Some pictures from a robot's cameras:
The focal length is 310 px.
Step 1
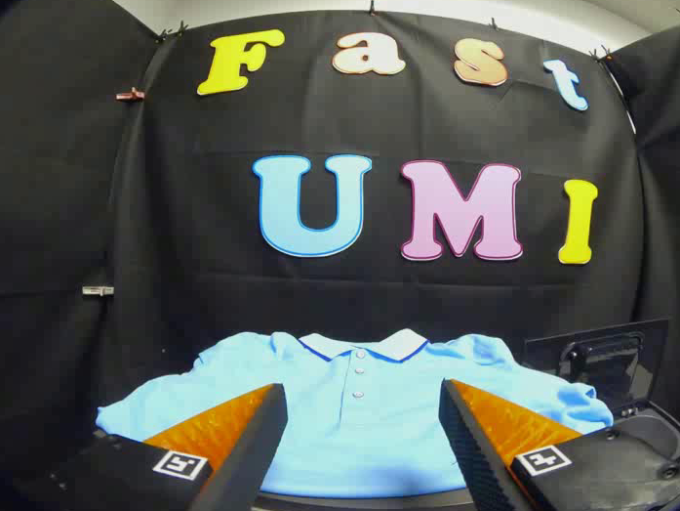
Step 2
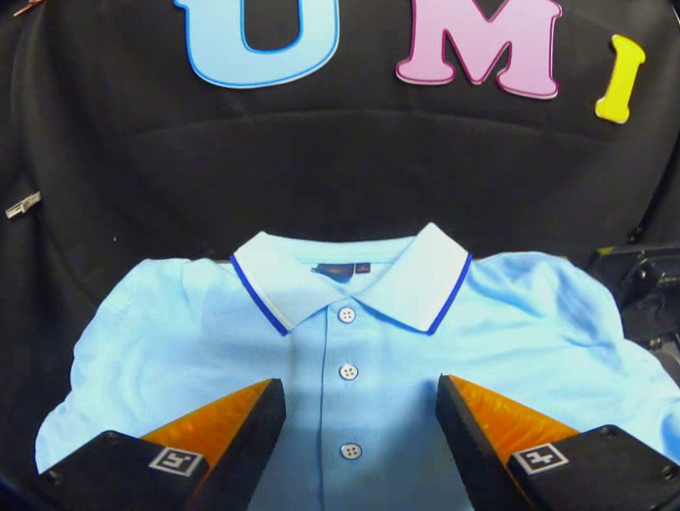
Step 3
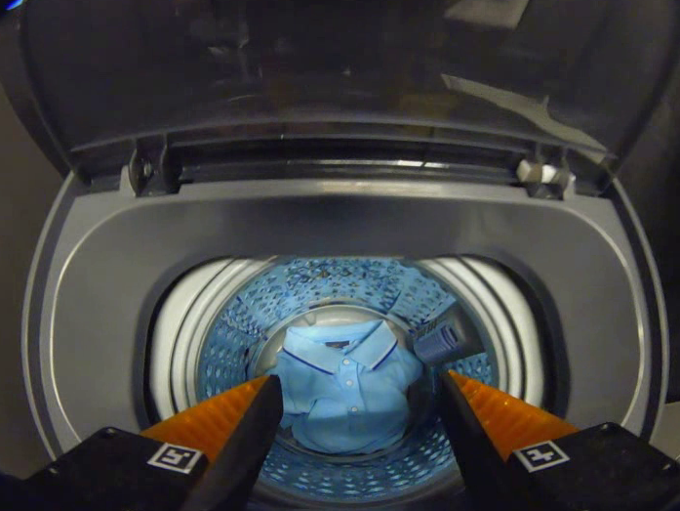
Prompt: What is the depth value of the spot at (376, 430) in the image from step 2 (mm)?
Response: roughly 130 mm

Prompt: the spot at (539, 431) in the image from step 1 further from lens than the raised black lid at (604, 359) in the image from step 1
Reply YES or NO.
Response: NO

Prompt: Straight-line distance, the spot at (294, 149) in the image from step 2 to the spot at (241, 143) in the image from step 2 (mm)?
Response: roughly 113 mm

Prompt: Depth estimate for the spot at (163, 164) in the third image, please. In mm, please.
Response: roughly 137 mm

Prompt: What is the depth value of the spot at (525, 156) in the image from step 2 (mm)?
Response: roughly 616 mm

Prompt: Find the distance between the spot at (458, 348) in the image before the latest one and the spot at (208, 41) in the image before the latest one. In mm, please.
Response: roughly 673 mm

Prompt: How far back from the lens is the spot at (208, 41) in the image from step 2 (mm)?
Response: roughly 420 mm

